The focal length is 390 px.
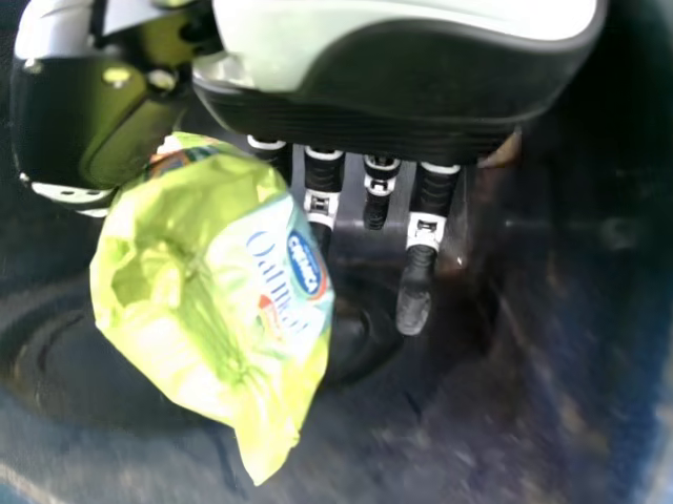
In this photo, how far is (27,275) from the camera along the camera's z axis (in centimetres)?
20.2

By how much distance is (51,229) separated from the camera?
0.221 meters

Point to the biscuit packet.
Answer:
(209, 294)

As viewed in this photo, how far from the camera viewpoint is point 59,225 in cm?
22.8

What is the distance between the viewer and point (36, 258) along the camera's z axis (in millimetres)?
210

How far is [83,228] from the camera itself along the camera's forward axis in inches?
9.64
